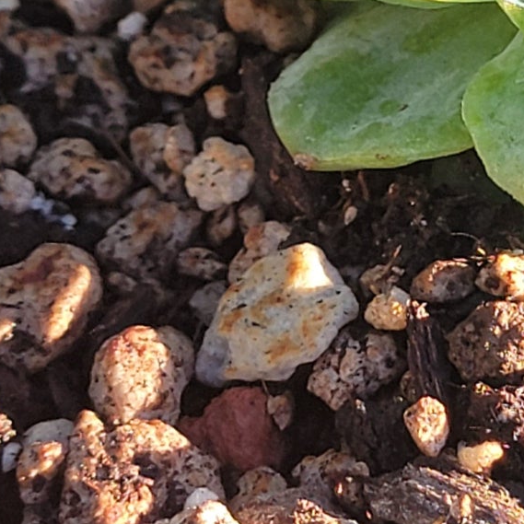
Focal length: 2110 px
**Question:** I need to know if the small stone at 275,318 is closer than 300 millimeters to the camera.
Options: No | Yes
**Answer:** Yes

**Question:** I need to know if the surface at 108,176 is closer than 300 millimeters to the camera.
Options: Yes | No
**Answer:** Yes

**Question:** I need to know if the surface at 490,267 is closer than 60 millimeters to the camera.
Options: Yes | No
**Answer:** No

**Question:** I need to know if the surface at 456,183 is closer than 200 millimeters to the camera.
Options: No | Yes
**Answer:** Yes

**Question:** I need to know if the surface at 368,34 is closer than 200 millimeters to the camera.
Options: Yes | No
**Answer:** Yes

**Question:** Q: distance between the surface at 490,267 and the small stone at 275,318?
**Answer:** 1.3 centimeters

